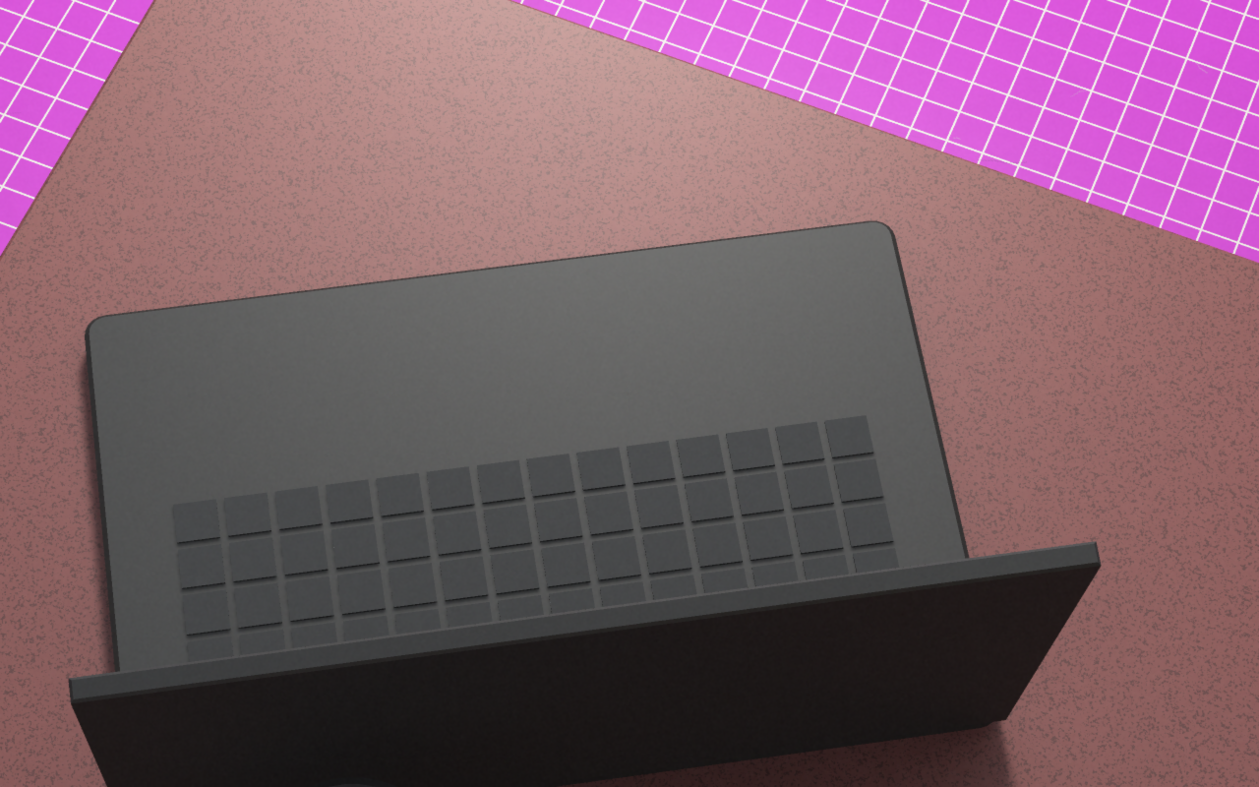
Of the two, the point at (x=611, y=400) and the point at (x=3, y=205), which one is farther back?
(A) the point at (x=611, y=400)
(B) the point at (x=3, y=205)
(B) the point at (x=3, y=205)
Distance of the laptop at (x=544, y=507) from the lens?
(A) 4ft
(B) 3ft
(A) 4ft
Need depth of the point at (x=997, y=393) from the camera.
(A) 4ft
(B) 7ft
(A) 4ft
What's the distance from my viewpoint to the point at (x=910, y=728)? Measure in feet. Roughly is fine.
4ft
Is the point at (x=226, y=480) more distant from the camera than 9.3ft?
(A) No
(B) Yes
(A) No
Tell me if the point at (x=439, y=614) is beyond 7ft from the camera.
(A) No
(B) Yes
(A) No
